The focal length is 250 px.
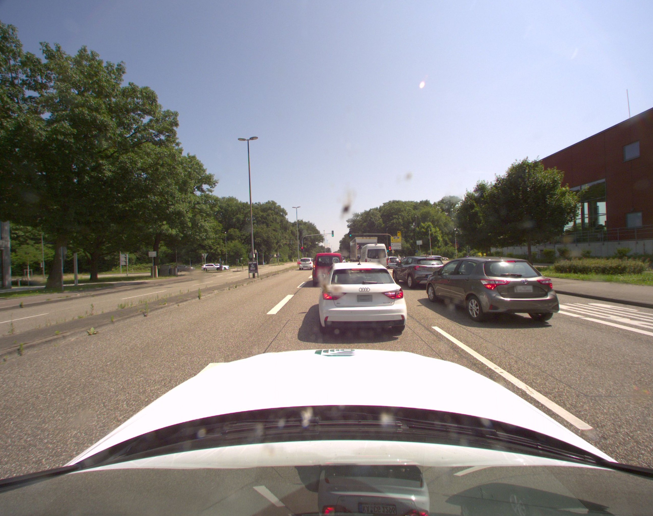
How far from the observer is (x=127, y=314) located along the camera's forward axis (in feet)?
21.0

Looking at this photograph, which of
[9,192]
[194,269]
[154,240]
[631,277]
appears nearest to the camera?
[631,277]

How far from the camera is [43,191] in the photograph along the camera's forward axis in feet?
47.4

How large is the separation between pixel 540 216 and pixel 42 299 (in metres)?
29.6

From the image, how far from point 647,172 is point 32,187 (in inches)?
1692

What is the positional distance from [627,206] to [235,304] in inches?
1267

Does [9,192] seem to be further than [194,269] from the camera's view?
No

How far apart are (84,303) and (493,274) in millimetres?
15920

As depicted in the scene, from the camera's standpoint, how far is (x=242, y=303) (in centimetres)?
842

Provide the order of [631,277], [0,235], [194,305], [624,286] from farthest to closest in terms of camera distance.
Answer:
[0,235] → [631,277] → [624,286] → [194,305]

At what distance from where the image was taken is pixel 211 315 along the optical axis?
22.1ft

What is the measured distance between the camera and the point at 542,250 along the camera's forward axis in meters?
27.7

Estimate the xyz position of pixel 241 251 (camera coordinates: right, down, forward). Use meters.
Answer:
(-25.99, -1.94, 76.01)

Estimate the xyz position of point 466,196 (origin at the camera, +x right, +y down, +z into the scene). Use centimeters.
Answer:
(1397, -602, 2422)

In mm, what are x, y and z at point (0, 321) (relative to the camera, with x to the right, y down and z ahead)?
(-10425, 1993, 8089)

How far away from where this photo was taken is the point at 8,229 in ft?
65.0

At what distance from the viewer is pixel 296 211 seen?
42.8 metres

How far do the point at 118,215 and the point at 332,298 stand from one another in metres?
24.4

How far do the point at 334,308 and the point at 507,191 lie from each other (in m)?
19.4

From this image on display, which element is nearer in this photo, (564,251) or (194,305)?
(194,305)

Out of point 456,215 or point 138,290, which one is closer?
point 138,290

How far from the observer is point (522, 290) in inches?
207

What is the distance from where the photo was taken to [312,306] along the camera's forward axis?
7.76m
